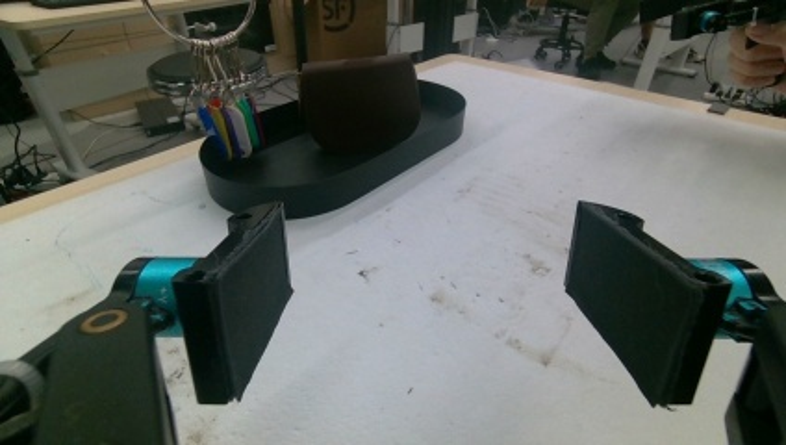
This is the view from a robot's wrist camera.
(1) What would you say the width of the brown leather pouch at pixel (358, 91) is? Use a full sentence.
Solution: The brown leather pouch at pixel (358, 91) has a width of 0.106 m.
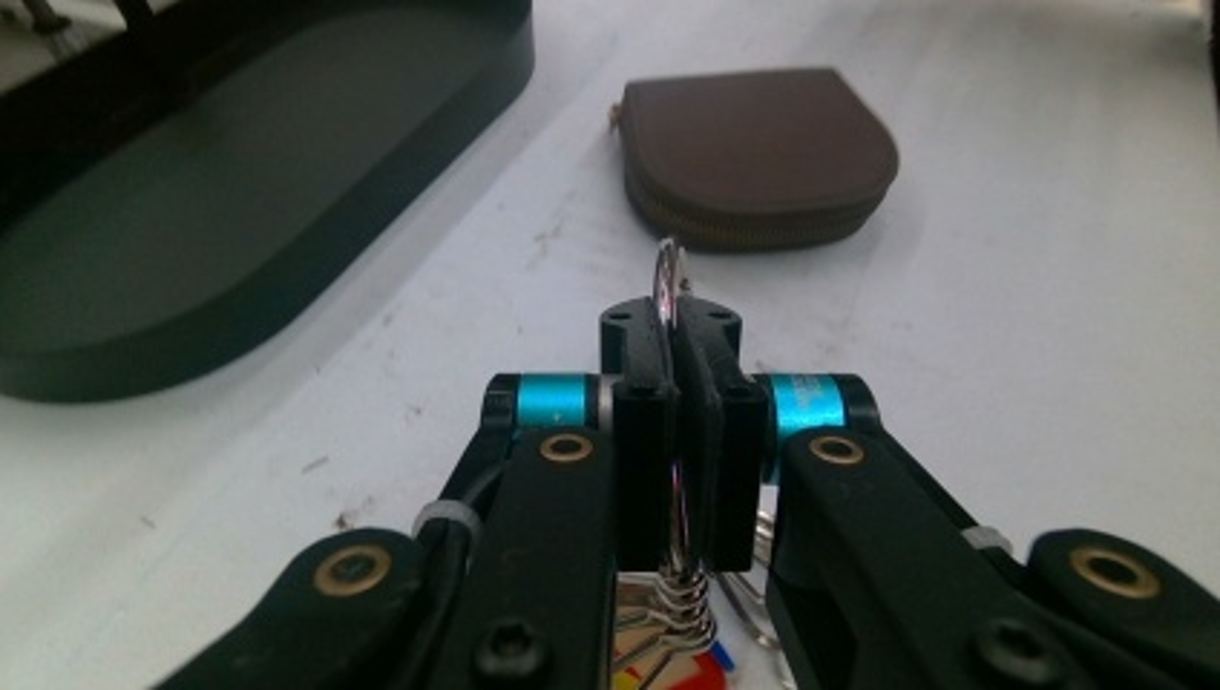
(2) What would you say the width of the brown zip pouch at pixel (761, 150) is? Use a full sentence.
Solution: The brown zip pouch at pixel (761, 150) has a width of 0.108 m.
